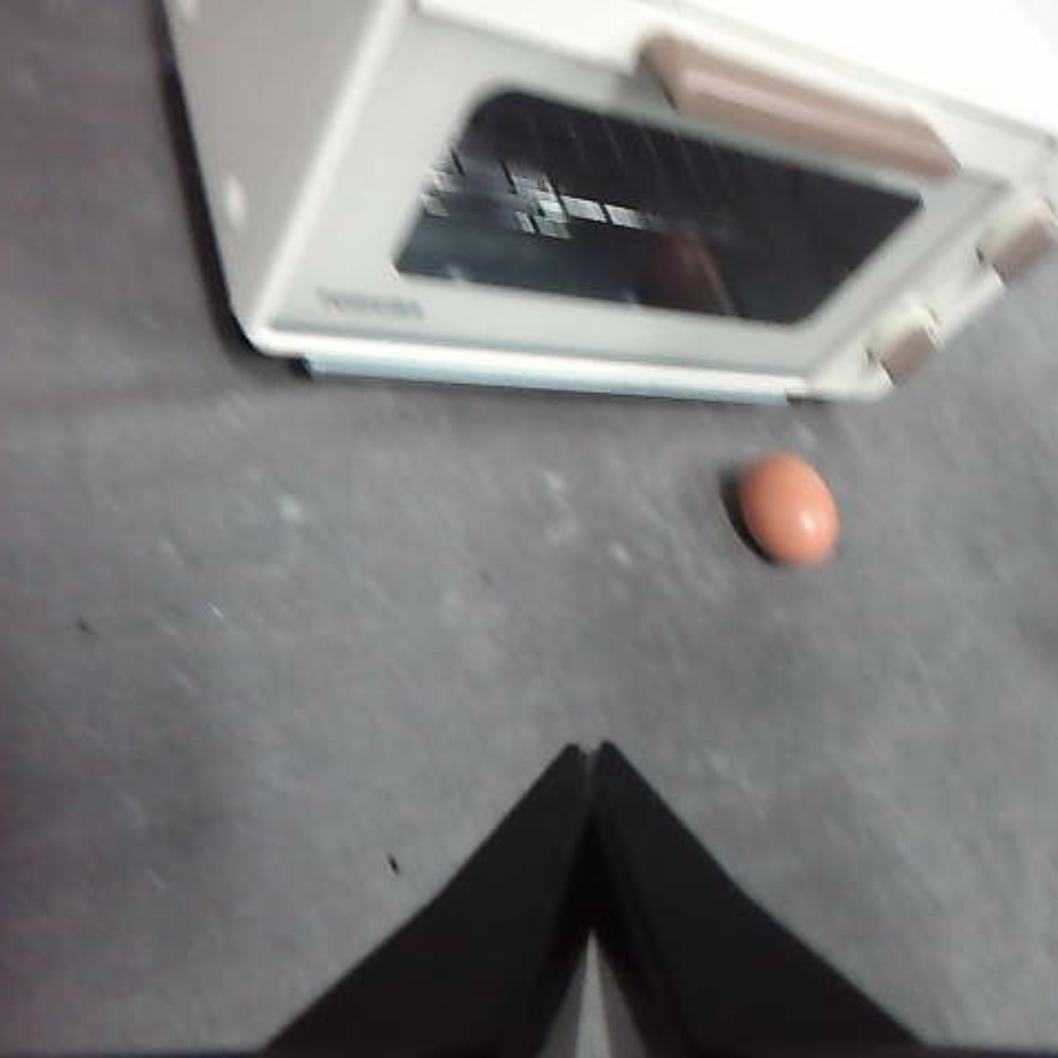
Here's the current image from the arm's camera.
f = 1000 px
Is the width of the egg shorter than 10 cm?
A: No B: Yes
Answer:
B: Yes
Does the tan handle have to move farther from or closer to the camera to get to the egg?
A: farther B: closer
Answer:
A: farther
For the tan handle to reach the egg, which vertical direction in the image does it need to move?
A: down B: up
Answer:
A: down
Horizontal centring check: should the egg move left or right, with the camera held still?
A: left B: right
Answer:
A: left
